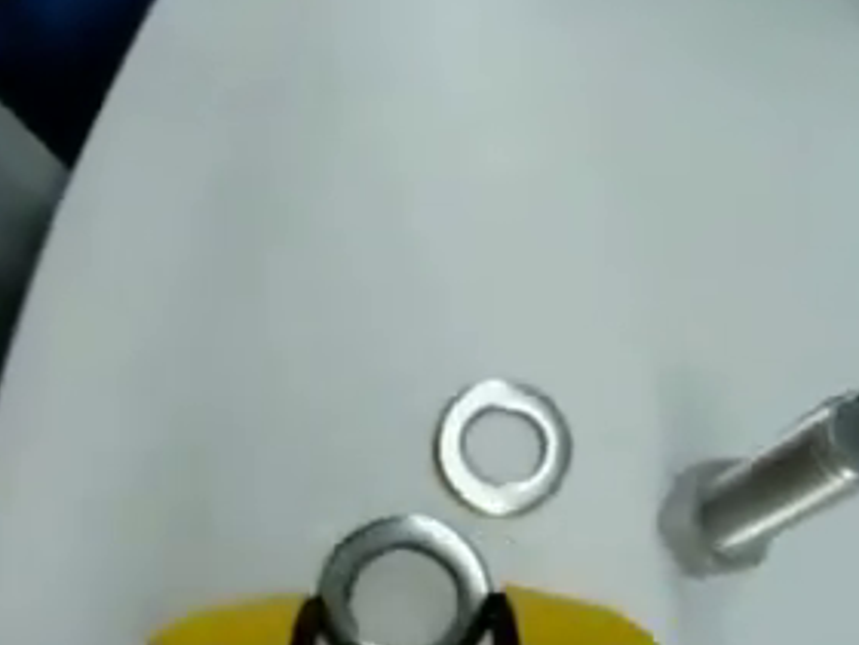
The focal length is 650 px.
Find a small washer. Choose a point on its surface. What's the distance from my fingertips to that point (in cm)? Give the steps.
Where the fingertips would meet: at (401, 607), depth ≈ 12.5 cm
Small washer: at (498, 499), depth ≈ 15.8 cm
Ahead = object depth - fingertip depth = 15.8 - 12.5 = 3.3 cm
Right of the fingertips ≈ 2.5 cm
Down from the fingertips ≈ -1.4 cm
Total distance = √(ahead² + right² + down²) = √(3.3² + 2.5² + (-1.4)²) = 4.4 cm
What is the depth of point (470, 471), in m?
0.162
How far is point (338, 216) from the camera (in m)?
0.205
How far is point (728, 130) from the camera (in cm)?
23.0
